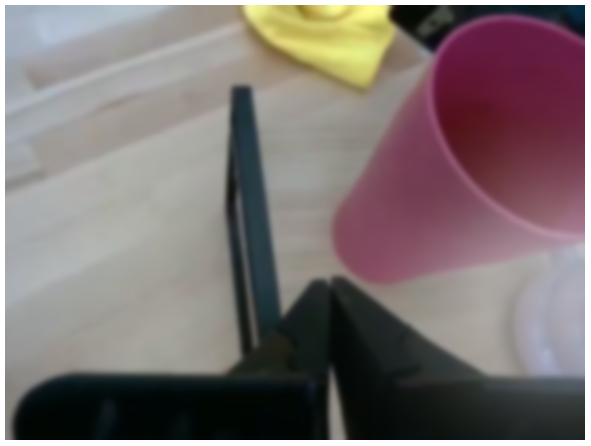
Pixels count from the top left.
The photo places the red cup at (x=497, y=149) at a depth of 17.2 centimetres.
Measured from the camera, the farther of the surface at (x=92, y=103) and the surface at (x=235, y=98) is the surface at (x=92, y=103).
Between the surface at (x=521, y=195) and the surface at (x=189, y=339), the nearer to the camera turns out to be the surface at (x=521, y=195).
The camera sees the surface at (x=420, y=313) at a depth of 23.3 centimetres.
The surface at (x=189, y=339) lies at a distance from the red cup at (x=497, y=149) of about 27.9 centimetres.
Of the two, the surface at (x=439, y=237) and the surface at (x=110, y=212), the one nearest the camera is the surface at (x=439, y=237).
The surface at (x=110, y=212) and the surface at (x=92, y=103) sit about 12.0 centimetres from each other.
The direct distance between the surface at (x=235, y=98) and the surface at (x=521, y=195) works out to 15.1 centimetres.
